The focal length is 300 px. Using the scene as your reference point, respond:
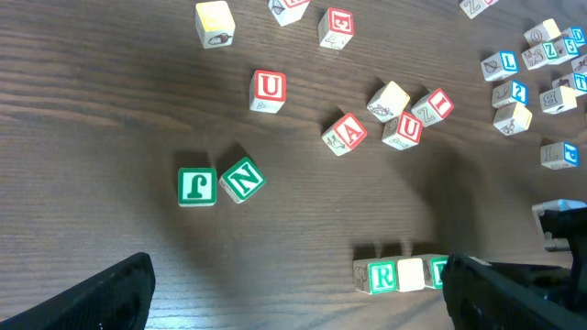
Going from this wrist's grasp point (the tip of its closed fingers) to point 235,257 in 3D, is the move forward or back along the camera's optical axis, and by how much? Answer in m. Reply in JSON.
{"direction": "forward", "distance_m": 0.178}

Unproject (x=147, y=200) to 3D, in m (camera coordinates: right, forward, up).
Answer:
(-0.130, 0.259, -0.030)

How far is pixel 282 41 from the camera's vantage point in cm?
33.5

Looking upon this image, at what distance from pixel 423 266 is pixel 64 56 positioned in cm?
39.7

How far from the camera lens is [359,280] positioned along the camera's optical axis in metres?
0.30

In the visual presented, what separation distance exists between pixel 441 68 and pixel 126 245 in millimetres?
430

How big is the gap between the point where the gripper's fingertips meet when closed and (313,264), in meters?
0.21

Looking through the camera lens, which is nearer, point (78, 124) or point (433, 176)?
point (78, 124)

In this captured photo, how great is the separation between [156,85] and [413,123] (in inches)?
10.60

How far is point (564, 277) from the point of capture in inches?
9.83

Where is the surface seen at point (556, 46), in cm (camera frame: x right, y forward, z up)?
(41.9, 47.5, 19.2)

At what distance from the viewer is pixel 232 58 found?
0.31 metres

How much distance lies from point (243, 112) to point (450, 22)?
1.148 ft

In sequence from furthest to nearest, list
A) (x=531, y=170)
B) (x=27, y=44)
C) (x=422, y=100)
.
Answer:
(x=531, y=170) → (x=422, y=100) → (x=27, y=44)

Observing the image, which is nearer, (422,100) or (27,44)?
(27,44)

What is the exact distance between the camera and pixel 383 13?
0.40 metres

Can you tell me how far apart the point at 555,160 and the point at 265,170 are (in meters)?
0.41

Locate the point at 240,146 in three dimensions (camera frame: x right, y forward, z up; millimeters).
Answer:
(-55, 296, 19)

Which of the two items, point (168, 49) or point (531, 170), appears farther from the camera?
point (531, 170)

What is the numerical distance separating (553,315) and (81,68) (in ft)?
1.11

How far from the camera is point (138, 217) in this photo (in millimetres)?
254

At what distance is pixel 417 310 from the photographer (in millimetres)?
323

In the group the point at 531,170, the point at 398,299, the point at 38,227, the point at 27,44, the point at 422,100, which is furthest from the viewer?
the point at 531,170

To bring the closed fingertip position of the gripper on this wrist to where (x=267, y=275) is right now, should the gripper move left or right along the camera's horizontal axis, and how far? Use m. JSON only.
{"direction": "left", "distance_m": 0.026}

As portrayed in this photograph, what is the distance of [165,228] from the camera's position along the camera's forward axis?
0.26 metres

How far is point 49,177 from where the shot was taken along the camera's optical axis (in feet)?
0.78

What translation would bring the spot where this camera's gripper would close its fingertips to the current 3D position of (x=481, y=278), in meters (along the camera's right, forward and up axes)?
(0.049, -0.020, 0.005)
